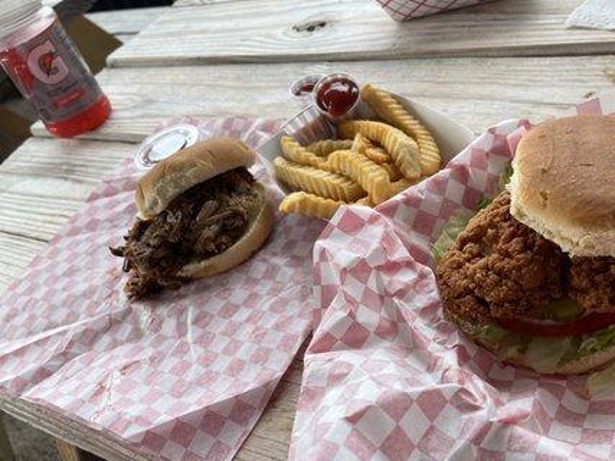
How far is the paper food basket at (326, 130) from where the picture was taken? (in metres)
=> 0.720
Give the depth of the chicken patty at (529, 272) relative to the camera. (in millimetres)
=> 539
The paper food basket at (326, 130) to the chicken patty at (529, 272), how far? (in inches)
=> 9.4
